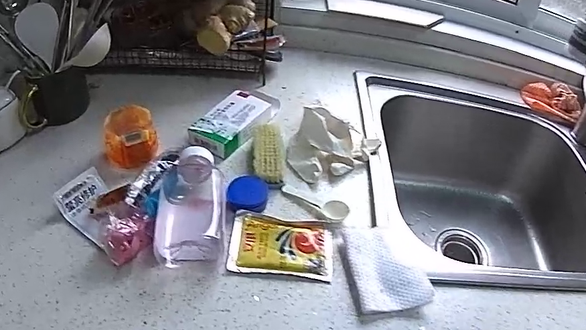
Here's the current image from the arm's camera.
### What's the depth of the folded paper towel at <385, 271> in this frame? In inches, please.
13.7 inches from the camera.

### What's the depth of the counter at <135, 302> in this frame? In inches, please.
13.1 inches from the camera.

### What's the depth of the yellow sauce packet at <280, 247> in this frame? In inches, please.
14.6 inches from the camera.

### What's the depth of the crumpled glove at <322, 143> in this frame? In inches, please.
17.3 inches from the camera.

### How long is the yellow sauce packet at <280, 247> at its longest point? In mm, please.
I make the yellow sauce packet at <280, 247> about 92 millimetres.

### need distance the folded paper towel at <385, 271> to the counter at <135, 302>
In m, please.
Looks like 0.218 metres.

